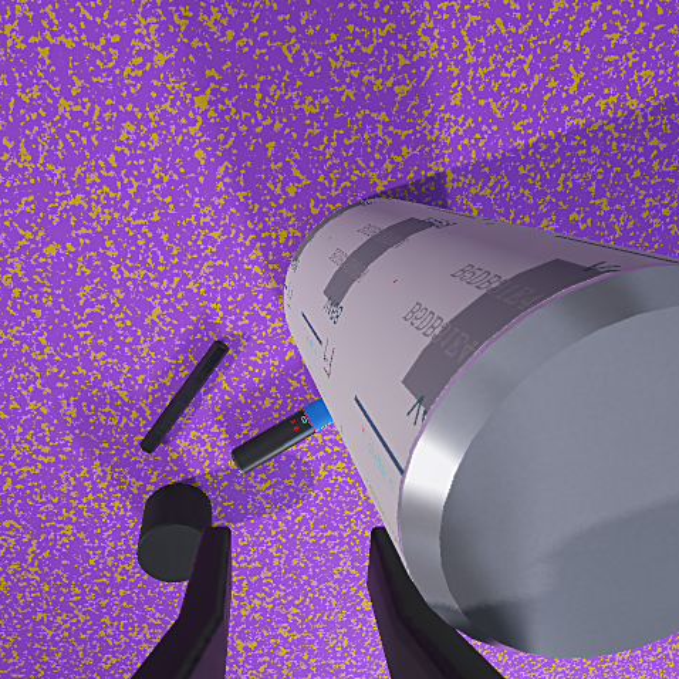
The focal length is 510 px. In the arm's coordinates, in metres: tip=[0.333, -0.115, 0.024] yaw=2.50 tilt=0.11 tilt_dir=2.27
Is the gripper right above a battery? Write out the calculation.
Battery: pixel (281, 436)
Spot straight below the gripper: (267, 420)
Gap right in the image ≈ 0.004 m
Gap up in the image ≈ -0.002 m
Image right, in the arm's axes = (cos(yaw), sin(yaw)) = (cos(2.50), sin(2.50)) = (-0.801, 0.598)
Image up, in the arm's axes = (-sin(yaw), cos(yaw)) = (-0.598, -0.801)
Move = gap right × image right + gap up × image up = 0.004 × (-0.801, 0.598) + (-0.002) × (-0.598, -0.801) = (-0.002, 0.004) m
New position = tip + move = (0.333, -0.115) + (-0.002, 0.004) = (0.331, -0.111) m
Length of the move = √((-0.002)² + 0.004²) = 0.004 m
Lined up (within 0.02 m)? 0.004 < 0.02, so yes
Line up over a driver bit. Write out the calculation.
Driver bit: pixel (183, 397)
Spot straight below the gripper: (267, 420)
Gap right in the image ≈ -0.032 m
Gap up in the image ≈ 0.014 m
Image right, in the arm's axes = (cos(yaw), sin(yaw)) = (cos(2.50), sin(2.50)) = (-0.801, 0.598)
Image up, in the arm's axes = (-sin(yaw), cos(yaw)) = (-0.598, -0.801)
Move = gap right × image right + gap up × image up = -0.032 × (-0.801, 0.598) + 0.014 × (-0.598, -0.801) = (0.017, -0.030) m
New position = tip + move = (0.333, -0.115) + (0.017, -0.030) = (0.350, -0.145) m
Length of the move = √(0.017² + (-0.030)²) = 0.034 m
Already lined up (within 0.02 m)? 0.034 ≥ 0.02, so no
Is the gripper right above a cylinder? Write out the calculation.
Cylinder: pixel (172, 531)
Spot straight below the gripper: (267, 420)
Gap right in the image ≈ -0.037 m
Gap up in the image ≈ -0.029 m
Image right, in the arm's axes = (cos(yaw), sin(yaw)) = (cos(2.50), sin(2.50)) = (-0.801, 0.598)
Image up, in the arm's axes = (-sin(yaw), cos(yaw)) = (-0.598, -0.801)
Move = gap right × image right + gap up × image up = -0.037 × (-0.801, 0.598) + (-0.029) × (-0.598, -0.801) = (0.047, 0.001) m
New position = tip + move = (0.333, -0.115) + (0.047, 0.001) = (0.380, -0.114) m
Length of the move = √(0.047² + 0.001²) = 0.047 m
Lined up (within 0.02 m)? 0.047 ≥ 0.02, so no
